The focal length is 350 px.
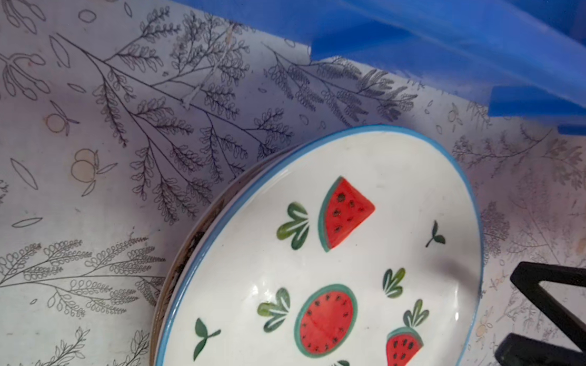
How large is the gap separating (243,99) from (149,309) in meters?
0.109

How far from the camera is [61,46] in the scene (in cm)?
13.5

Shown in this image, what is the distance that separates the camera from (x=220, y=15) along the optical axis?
0.534ft

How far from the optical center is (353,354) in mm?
204

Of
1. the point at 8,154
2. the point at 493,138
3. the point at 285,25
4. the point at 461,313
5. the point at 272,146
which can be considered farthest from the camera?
the point at 493,138

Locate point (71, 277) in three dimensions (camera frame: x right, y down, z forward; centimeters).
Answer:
(-10.0, 4.0, 14.6)

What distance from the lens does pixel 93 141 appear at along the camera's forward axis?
144mm

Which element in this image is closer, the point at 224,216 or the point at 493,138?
the point at 224,216

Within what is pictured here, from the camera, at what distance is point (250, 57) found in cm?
17.9

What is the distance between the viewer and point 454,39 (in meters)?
0.112

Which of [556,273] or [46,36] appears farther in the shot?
[556,273]

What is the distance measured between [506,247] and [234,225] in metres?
0.291

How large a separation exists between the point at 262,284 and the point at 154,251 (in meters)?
0.055

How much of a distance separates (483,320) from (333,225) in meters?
0.243

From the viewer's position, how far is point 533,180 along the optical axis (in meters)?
0.339

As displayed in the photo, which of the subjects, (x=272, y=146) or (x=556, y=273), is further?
(x=556, y=273)

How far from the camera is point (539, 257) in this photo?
370 mm

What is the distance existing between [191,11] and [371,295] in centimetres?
16.5

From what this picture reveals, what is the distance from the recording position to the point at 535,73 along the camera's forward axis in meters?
0.135

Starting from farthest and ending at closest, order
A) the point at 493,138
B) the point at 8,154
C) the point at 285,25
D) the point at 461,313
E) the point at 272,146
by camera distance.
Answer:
1. the point at 493,138
2. the point at 461,313
3. the point at 272,146
4. the point at 285,25
5. the point at 8,154

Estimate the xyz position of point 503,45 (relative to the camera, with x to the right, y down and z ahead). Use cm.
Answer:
(6.1, -3.7, 11.6)

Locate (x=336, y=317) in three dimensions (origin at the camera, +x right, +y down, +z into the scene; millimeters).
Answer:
(22, 69, 191)
